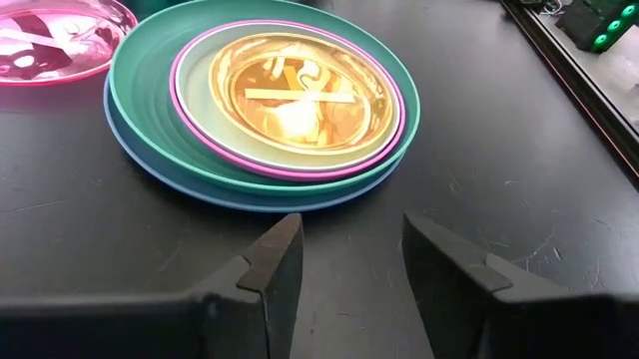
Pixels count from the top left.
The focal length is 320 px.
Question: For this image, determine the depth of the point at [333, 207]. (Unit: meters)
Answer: About 0.244 m from the camera.

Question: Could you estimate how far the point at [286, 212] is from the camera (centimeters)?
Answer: Roughly 22.8 cm from the viewpoint.

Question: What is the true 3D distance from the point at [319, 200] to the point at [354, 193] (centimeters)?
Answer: I'd say 2.7 cm.

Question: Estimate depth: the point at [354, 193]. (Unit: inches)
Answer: About 8.9 in.

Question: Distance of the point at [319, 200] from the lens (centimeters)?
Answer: Maybe 21.7 cm.

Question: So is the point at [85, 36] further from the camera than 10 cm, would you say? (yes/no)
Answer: yes

